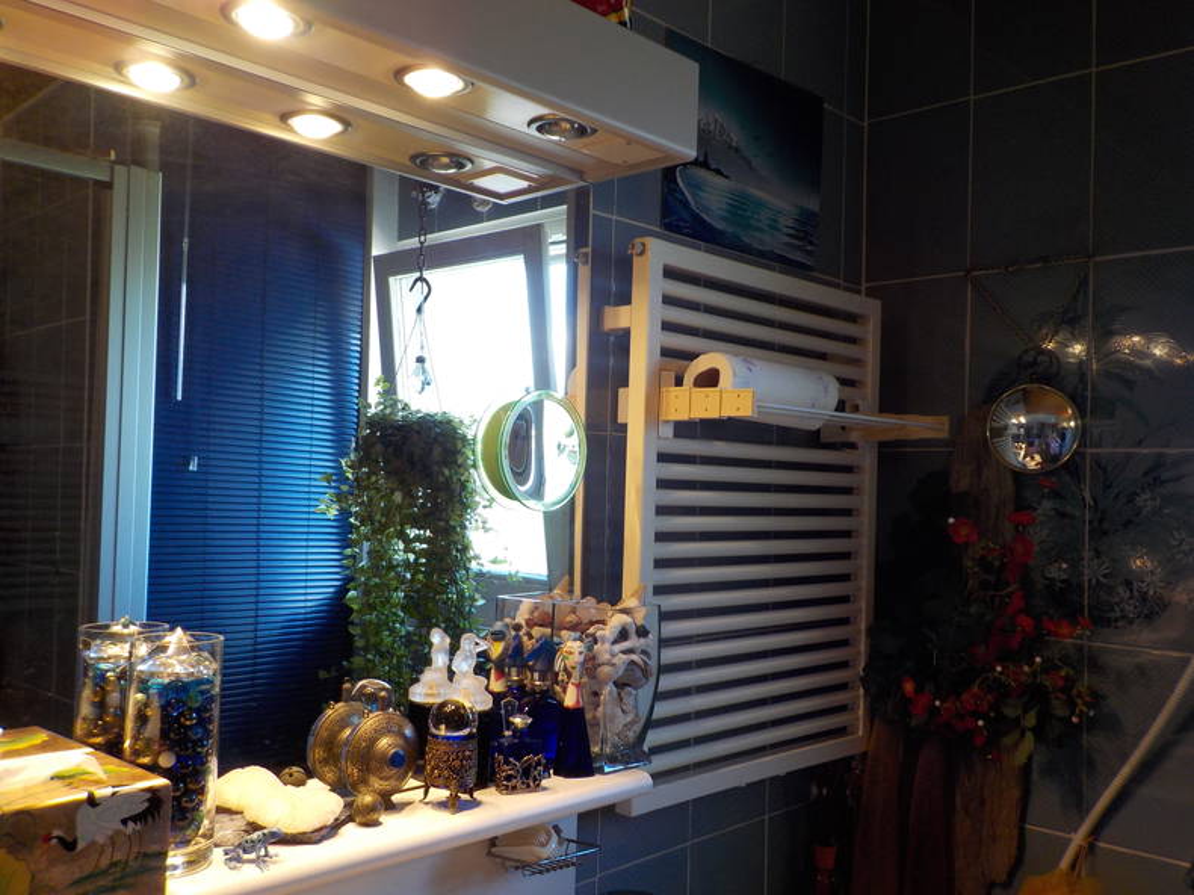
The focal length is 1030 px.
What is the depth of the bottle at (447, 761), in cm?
107.7
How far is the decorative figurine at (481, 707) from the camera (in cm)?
117.0
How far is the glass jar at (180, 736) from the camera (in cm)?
92.7
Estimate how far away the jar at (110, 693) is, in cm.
98.5
